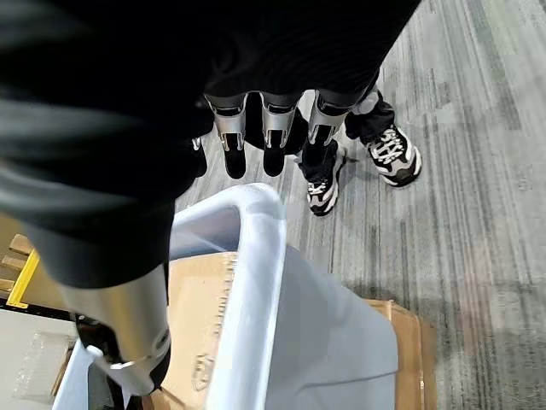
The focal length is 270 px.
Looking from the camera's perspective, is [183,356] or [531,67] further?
[531,67]

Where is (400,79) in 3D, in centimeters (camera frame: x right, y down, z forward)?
(38.7, -37.9, 73.9)

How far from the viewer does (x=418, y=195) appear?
591 mm

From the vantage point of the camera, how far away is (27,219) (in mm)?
49

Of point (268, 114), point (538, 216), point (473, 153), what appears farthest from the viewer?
point (473, 153)

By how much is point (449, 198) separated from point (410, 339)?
309 millimetres

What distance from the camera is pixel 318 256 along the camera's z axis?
2.251 feet

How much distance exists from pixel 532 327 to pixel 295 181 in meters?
0.61

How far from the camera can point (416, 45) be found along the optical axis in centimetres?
74.8

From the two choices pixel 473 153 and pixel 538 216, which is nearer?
pixel 538 216

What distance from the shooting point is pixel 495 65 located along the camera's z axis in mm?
591

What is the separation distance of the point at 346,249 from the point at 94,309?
636 mm

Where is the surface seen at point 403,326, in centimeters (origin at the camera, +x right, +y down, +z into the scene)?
(21.2, 16.0, 39.7)

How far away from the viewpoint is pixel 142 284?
63 mm

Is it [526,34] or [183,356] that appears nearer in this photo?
[183,356]

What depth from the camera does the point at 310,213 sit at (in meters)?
0.76

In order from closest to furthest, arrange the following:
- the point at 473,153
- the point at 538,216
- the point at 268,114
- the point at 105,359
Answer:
the point at 105,359 → the point at 268,114 → the point at 538,216 → the point at 473,153

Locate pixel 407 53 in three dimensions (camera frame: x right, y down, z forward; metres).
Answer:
(0.417, -0.465, 0.758)

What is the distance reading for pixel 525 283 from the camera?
42.4cm

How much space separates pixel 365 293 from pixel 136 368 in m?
0.58

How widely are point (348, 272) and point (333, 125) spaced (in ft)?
1.76

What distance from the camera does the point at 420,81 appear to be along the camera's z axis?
698 mm

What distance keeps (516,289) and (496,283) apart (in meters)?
0.03
